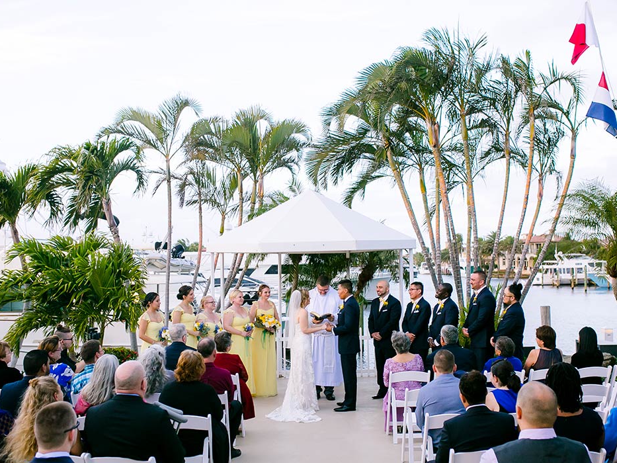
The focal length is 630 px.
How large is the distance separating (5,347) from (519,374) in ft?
17.3

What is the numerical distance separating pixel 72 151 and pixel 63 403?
1079 centimetres

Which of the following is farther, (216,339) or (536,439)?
(216,339)

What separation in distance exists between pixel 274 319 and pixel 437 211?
7.09 m

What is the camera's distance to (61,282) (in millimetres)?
9829

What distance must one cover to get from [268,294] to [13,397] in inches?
225

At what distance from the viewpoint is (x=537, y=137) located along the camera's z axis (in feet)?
49.9

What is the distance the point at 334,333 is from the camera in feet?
30.7

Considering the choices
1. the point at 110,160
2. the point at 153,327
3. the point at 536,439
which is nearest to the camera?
the point at 536,439

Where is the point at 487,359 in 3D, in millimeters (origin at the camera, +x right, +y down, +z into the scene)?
(2684, 1916, 9418)

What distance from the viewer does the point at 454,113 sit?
48.4ft

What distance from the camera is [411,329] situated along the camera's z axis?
966 centimetres

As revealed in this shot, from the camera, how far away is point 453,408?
18.9 feet

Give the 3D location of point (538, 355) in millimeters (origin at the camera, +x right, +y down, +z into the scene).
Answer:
(2580, 1390, 7041)

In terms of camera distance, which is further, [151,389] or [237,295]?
[237,295]

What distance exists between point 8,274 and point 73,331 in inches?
54.1

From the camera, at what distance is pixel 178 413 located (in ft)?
16.7

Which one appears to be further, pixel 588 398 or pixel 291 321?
pixel 291 321

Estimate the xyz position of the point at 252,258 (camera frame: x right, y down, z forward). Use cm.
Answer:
(-165, 82, 1881)

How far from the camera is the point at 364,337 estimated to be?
1227cm

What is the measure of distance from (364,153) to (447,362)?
10167 millimetres

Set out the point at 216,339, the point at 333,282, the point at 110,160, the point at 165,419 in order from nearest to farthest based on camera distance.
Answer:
the point at 165,419
the point at 216,339
the point at 110,160
the point at 333,282

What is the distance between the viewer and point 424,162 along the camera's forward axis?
1581cm
